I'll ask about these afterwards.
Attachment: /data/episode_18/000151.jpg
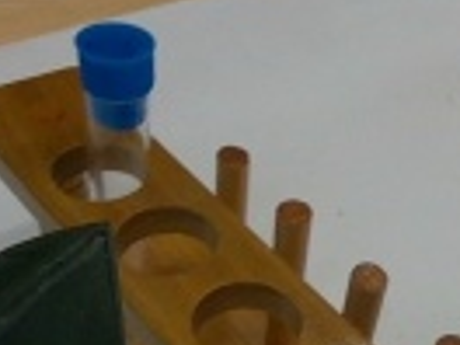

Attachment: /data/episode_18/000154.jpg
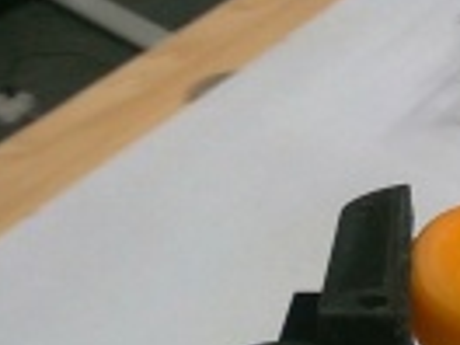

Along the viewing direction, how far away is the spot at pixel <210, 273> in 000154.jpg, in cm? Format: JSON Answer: {"estimate_cm": 38.6}
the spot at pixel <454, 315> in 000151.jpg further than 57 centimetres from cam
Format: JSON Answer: {"estimate": false}
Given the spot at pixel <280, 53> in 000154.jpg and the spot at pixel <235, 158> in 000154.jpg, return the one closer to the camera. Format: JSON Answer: {"estimate": "spot at pixel <235, 158> in 000154.jpg"}
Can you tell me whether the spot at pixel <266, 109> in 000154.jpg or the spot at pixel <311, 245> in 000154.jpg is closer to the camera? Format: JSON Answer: {"estimate": "spot at pixel <311, 245> in 000154.jpg"}
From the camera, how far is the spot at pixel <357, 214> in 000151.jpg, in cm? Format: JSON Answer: {"estimate_cm": 31.3}
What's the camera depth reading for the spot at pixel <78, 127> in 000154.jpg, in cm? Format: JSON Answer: {"estimate_cm": 53.5}
